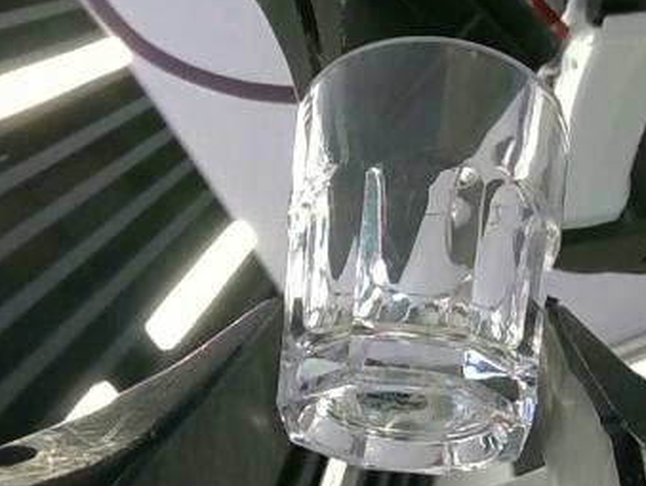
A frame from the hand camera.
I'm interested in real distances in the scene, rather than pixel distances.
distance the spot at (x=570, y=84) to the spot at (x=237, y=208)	70.4 cm
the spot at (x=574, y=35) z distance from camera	33.5 cm
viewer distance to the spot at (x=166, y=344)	288.3 cm
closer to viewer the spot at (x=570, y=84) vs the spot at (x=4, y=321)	The spot at (x=570, y=84)
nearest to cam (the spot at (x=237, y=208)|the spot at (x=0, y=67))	The spot at (x=237, y=208)
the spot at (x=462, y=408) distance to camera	12.5 cm
